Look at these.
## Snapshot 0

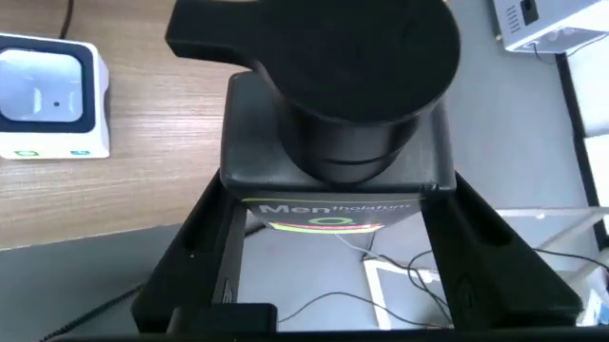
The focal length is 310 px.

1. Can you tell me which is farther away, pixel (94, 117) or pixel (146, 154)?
pixel (146, 154)
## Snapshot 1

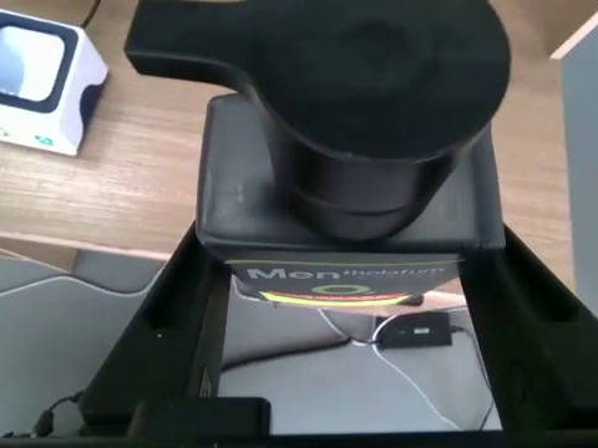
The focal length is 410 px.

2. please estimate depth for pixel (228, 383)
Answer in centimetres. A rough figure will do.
106 centimeters
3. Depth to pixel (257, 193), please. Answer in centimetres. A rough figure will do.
9 centimeters
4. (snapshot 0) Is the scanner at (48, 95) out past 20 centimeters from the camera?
yep
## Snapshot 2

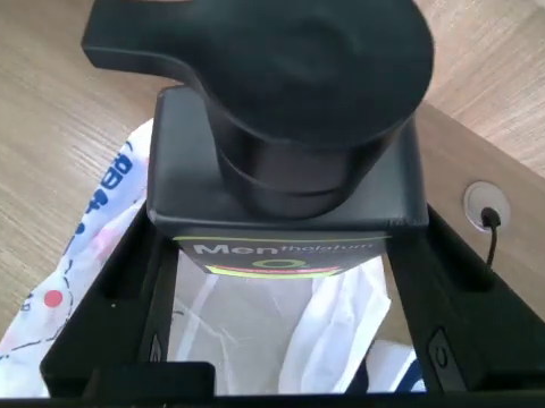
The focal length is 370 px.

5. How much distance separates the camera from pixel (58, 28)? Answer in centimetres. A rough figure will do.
37 centimeters
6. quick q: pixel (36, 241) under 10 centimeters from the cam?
nope
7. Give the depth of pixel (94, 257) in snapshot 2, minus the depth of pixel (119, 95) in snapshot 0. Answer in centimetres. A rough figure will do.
-12 centimeters
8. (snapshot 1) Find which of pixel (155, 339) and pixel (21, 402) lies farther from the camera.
pixel (21, 402)
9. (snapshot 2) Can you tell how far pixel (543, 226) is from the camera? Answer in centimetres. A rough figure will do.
49 centimeters
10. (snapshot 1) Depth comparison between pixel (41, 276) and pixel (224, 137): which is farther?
pixel (41, 276)
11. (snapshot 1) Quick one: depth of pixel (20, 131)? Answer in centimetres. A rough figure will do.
40 centimeters
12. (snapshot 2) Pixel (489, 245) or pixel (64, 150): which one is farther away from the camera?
pixel (489, 245)
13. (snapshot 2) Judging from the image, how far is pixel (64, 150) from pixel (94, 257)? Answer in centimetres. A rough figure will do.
13 centimeters
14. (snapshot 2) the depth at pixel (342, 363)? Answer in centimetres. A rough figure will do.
29 centimeters
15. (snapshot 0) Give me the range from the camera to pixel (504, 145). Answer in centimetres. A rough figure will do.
156 centimeters
